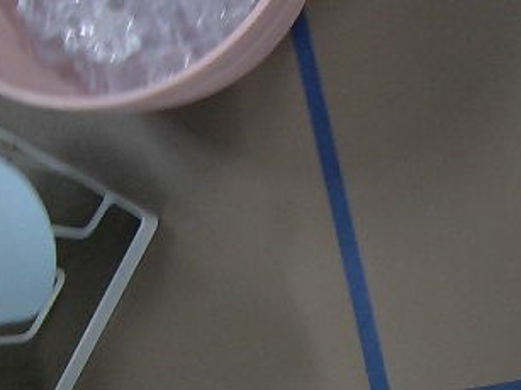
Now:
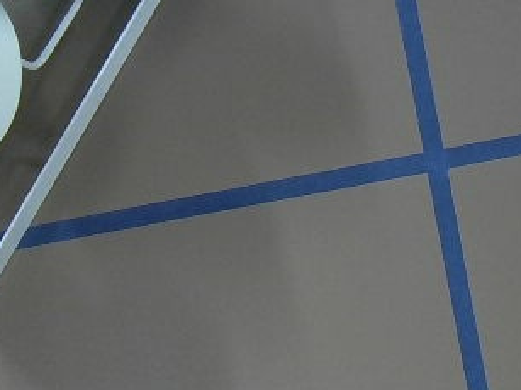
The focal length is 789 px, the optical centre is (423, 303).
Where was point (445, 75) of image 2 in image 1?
[392, 332]
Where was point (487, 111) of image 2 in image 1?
[433, 366]
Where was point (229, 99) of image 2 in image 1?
[197, 356]
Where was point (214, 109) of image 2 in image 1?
[184, 365]
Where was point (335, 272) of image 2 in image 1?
out of view
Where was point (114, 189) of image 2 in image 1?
out of view
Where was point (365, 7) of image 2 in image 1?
[318, 269]
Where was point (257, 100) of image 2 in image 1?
[221, 357]
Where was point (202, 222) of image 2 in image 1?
out of view
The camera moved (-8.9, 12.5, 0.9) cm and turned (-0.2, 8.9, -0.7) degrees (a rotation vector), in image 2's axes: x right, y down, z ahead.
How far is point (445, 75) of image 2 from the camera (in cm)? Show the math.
In image 1: (392, 332)
Lens distortion: small
With the camera's turn undone = (392, 332) rotated by (0.2, -8.9, 0.7) degrees = (267, 329)
Shift in y = 329 − 75 = 254 px
Pixels from centre = 329 − 303 = 26 px
Depth = (focal length × move down − pixels from centre × move ahead) ÷ shift = (789 × 12.5 − 26 × 0.9) ÷ 254 = (9862.5 − 23.4) ÷ 254 = 9839.1 ÷ 254 = 38.7 cm
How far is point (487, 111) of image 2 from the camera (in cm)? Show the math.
In image 1: (433, 366)
Lens distortion: small
With the camera's turn undone = (433, 366) rotated by (0.2, -8.9, 0.7) degrees = (309, 363)
Shift in y = 363 − 111 = 252 px
Pixels from centre = 363 − 303 = 60 px
Depth = (focal length × move down − pixels from centre × move ahead) ÷ shift = (789 × 12.5 − 60 × 0.9) ÷ 252 = (9862.5 − 54) ÷ 252 = 9808.5 ÷ 252 = 38.9 cm
